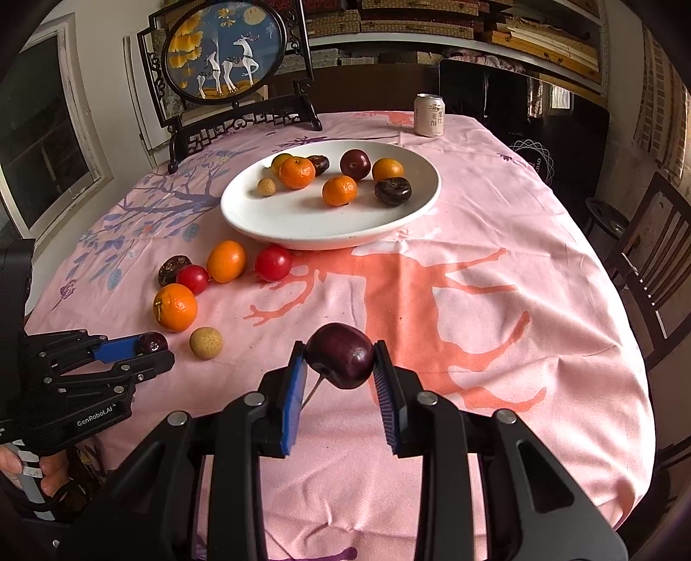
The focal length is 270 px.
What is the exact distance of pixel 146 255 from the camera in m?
0.278

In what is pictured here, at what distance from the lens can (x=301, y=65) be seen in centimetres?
98.9

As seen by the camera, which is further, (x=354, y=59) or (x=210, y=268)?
(x=354, y=59)

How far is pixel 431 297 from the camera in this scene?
0.649 feet

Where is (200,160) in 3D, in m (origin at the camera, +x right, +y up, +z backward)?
(-0.331, 0.285, -0.512)

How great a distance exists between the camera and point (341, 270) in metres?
0.230

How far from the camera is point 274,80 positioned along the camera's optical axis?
103.6 cm

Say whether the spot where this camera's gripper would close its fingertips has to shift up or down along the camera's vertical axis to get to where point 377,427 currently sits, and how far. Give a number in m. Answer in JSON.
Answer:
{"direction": "down", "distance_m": 0.042}

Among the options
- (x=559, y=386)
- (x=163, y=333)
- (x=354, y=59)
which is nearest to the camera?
(x=559, y=386)

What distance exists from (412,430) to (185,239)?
0.326 meters

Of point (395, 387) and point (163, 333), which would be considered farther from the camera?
point (163, 333)

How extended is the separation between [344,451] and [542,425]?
125 mm

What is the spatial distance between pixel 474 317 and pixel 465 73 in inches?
129.66

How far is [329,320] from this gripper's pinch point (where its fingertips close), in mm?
67

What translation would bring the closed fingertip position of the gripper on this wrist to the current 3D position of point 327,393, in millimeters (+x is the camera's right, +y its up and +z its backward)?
(-11, -33, -27)

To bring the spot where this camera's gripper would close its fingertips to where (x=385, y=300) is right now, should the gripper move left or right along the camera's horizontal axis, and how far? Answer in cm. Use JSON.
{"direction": "right", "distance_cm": 3.2}

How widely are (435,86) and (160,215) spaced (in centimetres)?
118.7

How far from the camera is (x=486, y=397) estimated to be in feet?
0.412

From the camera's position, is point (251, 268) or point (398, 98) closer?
point (251, 268)

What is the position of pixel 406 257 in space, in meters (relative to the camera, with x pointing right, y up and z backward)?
(0.057, 0.022, -0.228)

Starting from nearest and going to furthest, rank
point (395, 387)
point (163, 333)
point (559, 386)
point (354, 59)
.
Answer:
1. point (395, 387)
2. point (559, 386)
3. point (163, 333)
4. point (354, 59)

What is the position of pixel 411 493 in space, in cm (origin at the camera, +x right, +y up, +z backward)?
(3.6, -11.0, -10.2)

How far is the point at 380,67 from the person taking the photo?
910mm

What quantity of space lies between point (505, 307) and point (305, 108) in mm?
625

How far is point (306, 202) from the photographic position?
299 millimetres

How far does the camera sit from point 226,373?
0.556 ft

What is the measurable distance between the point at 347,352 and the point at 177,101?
1.904 meters
